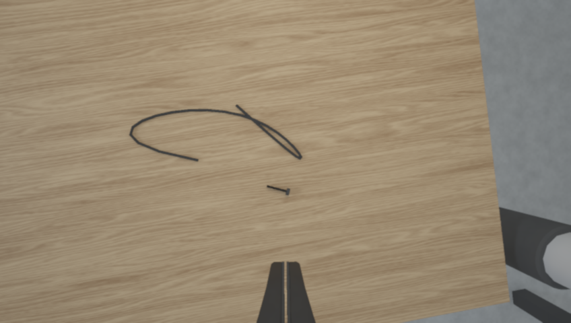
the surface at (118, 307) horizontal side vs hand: left
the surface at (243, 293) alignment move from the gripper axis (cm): 5.6 to the left, then 19.9 down
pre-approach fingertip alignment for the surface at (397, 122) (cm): 15.3 to the right, then 1.3 up
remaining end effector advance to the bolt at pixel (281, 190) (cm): 20.8
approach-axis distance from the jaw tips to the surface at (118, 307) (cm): 15.2
